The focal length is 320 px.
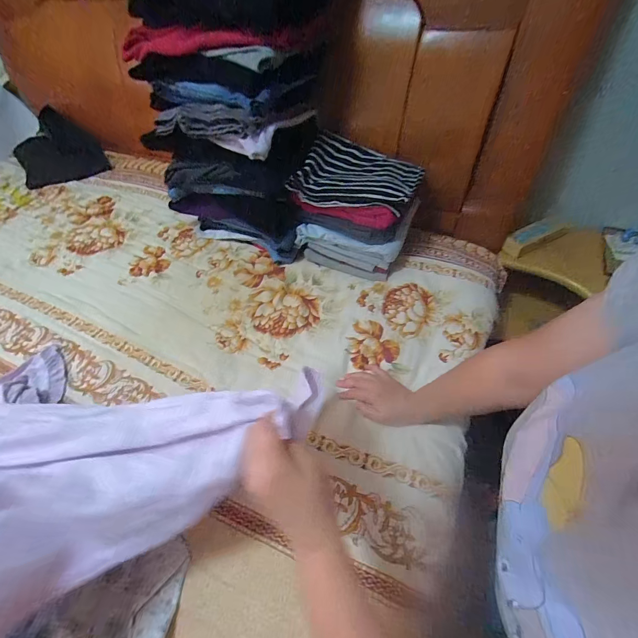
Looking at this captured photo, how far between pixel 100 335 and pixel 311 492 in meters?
0.626

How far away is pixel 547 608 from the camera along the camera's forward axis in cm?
22.6

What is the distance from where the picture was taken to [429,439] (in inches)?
21.46

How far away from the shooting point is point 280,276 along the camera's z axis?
31.27 inches

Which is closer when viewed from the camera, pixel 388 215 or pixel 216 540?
pixel 216 540

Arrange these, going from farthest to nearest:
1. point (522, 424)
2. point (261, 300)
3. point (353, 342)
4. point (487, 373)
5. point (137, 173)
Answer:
point (137, 173) → point (261, 300) → point (353, 342) → point (487, 373) → point (522, 424)

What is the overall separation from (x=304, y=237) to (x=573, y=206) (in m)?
0.721

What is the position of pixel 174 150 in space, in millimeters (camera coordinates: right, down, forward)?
(-319, -372, 712)

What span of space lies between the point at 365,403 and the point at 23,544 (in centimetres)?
44.6

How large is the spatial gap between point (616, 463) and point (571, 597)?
0.304 feet

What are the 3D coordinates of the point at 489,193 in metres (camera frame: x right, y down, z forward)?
(0.435, -0.321, 0.827)

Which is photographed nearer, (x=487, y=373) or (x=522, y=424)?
(x=522, y=424)

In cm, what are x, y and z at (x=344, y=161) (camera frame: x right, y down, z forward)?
(6.1, -37.3, 76.5)

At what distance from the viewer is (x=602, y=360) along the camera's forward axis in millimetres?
258

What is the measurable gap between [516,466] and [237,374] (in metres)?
0.479

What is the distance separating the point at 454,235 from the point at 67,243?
1076mm

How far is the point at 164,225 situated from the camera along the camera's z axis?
91.9 cm

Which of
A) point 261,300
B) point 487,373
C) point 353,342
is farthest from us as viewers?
point 261,300

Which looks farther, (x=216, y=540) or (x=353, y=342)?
(x=353, y=342)

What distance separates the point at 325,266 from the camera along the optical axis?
81.4 centimetres

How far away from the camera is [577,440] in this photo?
0.251 m

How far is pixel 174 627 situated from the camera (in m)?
0.399

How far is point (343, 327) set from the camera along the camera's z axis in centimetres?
69.0
